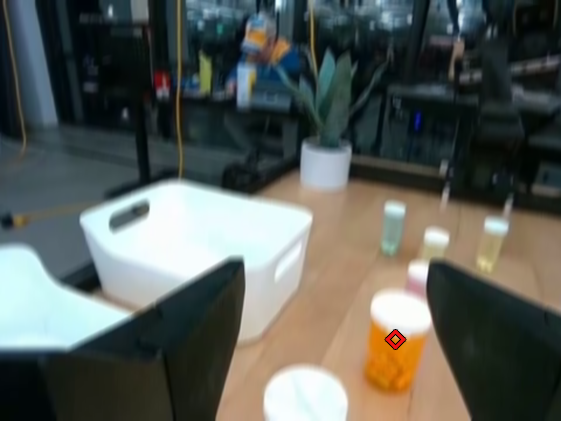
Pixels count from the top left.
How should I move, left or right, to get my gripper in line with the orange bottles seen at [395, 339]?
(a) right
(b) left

a

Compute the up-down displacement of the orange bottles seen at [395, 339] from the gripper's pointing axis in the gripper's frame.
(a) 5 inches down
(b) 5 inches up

a

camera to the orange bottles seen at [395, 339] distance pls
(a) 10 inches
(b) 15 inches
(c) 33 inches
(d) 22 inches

a

